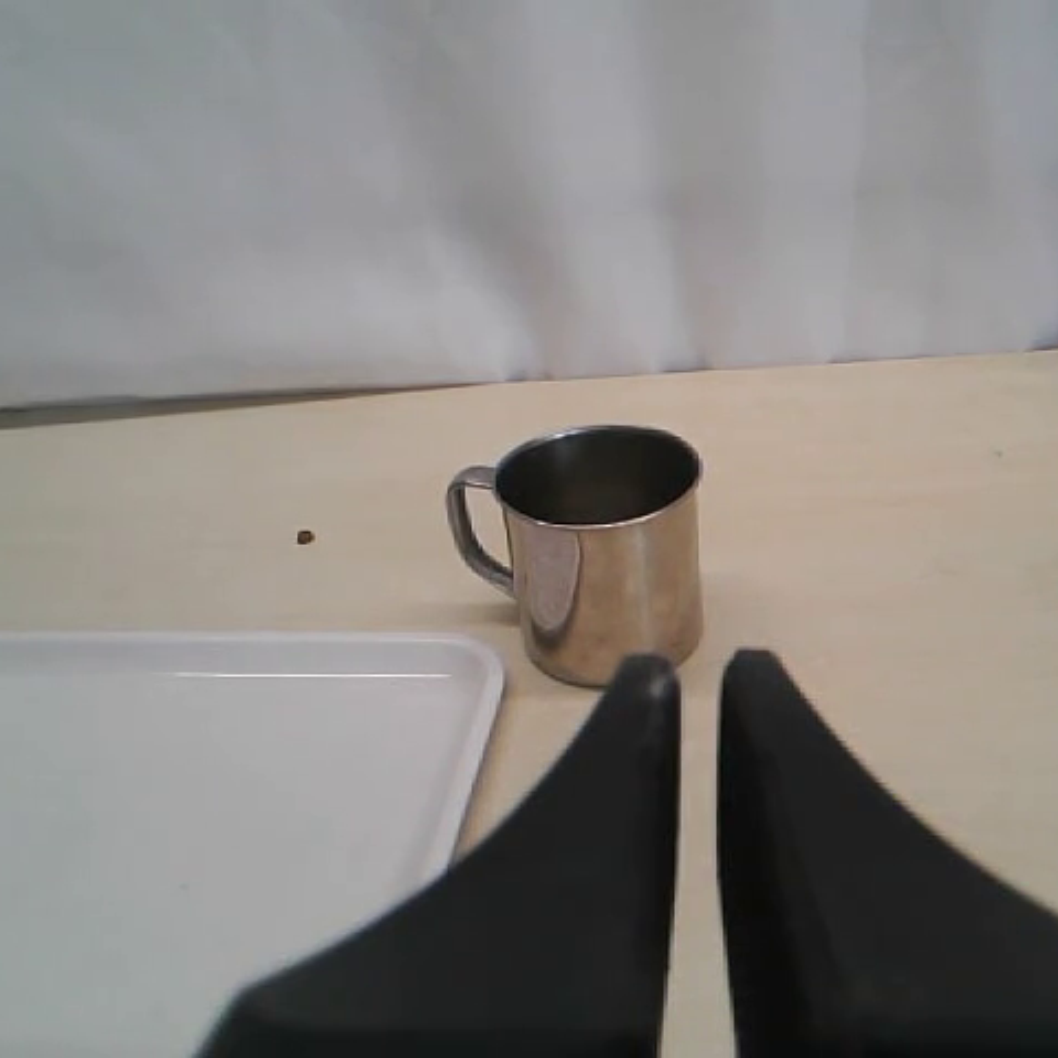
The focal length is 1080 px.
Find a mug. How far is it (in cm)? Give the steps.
Location: (598, 501)
Opposite edges: (572, 428), (575, 682)
Span in pixels = √((575 − 572)² + (682 − 428)²) = 254 px
True span ≈ 10.5 cm
Distance from the camera = focal length × true span / span in pixels = 1080 × 10.5 / 254 = 44.6 cm
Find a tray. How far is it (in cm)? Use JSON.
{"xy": [190, 805], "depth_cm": 38.9}
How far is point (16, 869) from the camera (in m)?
0.37
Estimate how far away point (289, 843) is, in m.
0.37
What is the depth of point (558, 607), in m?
0.42
